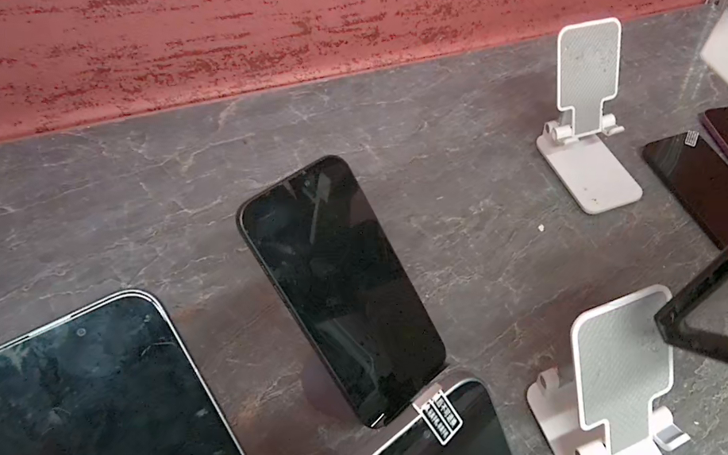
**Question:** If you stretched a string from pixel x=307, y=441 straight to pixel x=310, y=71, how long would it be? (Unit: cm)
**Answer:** 42.3 cm.

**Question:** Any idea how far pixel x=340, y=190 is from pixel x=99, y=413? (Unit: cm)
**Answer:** 15.4 cm.

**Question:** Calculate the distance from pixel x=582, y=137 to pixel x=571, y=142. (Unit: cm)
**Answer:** 2.6 cm.

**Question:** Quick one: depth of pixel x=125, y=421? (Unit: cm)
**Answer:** 24.1 cm.

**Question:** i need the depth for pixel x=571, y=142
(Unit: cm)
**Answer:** 47.1 cm.

